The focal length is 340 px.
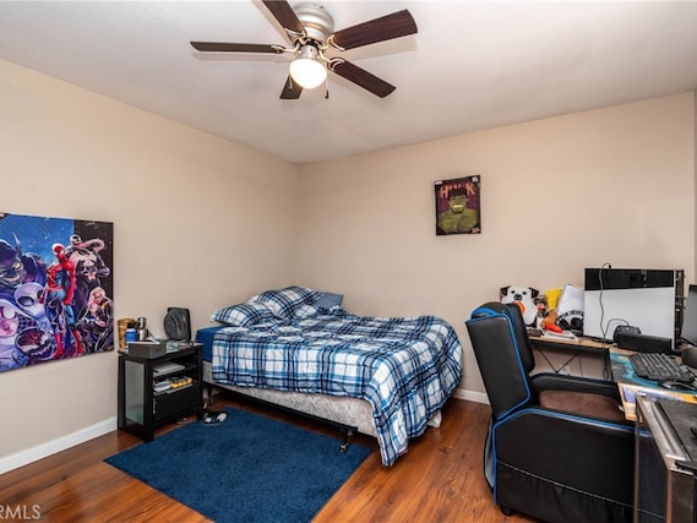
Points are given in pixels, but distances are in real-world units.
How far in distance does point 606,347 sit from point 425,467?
1.48 metres

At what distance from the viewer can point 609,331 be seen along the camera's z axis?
2.53m

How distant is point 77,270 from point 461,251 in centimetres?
330

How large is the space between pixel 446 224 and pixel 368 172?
3.89ft

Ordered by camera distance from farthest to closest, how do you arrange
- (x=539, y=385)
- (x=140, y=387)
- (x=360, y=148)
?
(x=360, y=148)
(x=140, y=387)
(x=539, y=385)

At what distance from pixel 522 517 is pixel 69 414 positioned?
308 centimetres

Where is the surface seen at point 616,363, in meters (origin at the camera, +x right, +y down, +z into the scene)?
(1.53, 0.58, 1.90)

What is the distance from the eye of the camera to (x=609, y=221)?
282cm

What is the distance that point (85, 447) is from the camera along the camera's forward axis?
99.7 inches

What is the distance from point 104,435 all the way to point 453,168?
3888 millimetres

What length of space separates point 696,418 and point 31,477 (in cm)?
344

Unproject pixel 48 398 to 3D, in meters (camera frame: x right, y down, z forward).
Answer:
(-2.11, 0.97, 2.46)

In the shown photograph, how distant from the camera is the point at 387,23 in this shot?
4.88 feet

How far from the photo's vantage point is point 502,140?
3.27 m

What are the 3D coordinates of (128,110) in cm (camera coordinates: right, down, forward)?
(-184, -126, 290)

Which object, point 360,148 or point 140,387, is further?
point 360,148

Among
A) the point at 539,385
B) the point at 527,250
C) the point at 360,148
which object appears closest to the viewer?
the point at 539,385

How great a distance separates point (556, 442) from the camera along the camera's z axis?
63.9 inches

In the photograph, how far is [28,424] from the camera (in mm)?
2364

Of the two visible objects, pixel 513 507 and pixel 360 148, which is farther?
pixel 360 148

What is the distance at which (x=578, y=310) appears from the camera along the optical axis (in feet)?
9.12

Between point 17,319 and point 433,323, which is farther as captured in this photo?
point 433,323

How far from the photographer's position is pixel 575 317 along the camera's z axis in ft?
9.10
